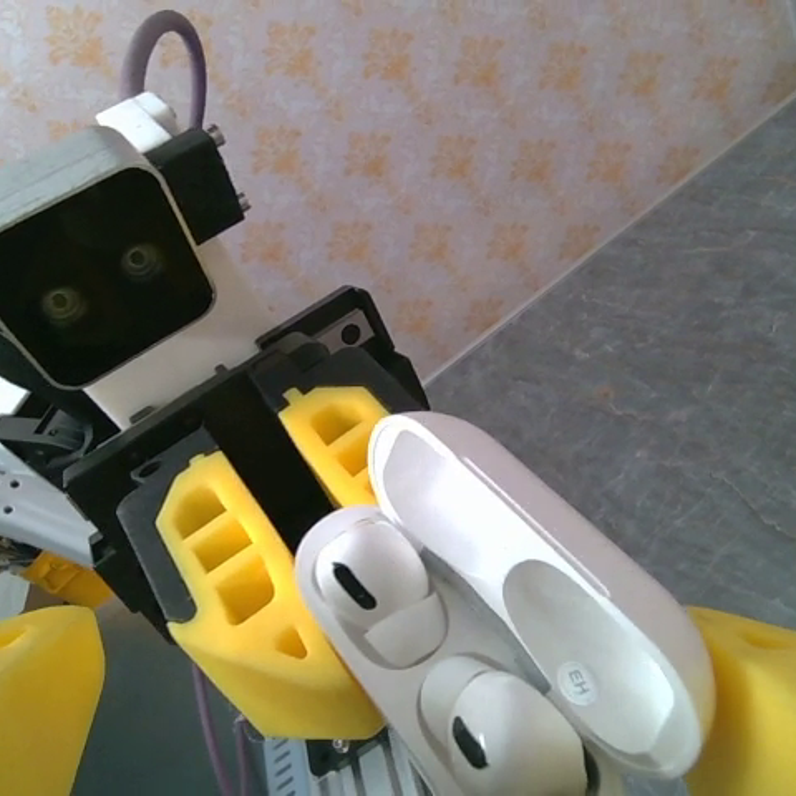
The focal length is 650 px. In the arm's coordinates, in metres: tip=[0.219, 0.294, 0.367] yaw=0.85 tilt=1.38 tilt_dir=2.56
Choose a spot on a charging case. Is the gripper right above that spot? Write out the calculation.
Charging case: at (415, 674)
Where the gripper would land: (377, 636)
Gap right in the picture ≈ 0.003 m
Gap up in the picture ≈ -0.004 m
Picture right, in the arm's axes = (cos(yaw), sin(yaw)) = (cos(0.85), sin(0.85)) = (0.660, 0.751)
Picture up, in the arm's axes = (-sin(yaw), cos(yaw)) = (-0.751, 0.660)
Move = gap right × picture right + gap up × picture up = 0.003 × (0.660, 0.751) + (-0.004) × (-0.751, 0.660) = (0.005, 0.000) m
Target = tip + move = (0.219, 0.294) + (0.005, 0.000) = (0.224, 0.294) m
Distance to move = √(0.005² + 0.000²) = 0.005 m
Lined up (within 0.02 m)? 0.005 < 0.02, so yes
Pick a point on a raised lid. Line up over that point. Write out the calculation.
Raised lid: at (534, 548)
Where the gripper would land: (377, 636)
Gap right in the picture ≈ 0.028 m
Gap up in the picture ≈ 0.002 m
Picture right, in the arm's axes = (cos(yaw), sin(yaw)) = (cos(0.85), sin(0.85)) = (0.660, 0.751)
Picture up, in the arm's axes = (-sin(yaw), cos(yaw)) = (-0.751, 0.660)
Move = gap right × picture right + gap up × picture up = 0.028 × (0.660, 0.751) + 0.002 × (-0.751, 0.660) = (0.017, 0.022) m
Target = tip + move = (0.219, 0.294) + (0.017, 0.022) = (0.236, 0.316) m
Distance to move = √(0.017² + 0.022²) = 0.028 m
Lined up before the move (within 0.02 m)? 0.028 ≥ 0.02, so no
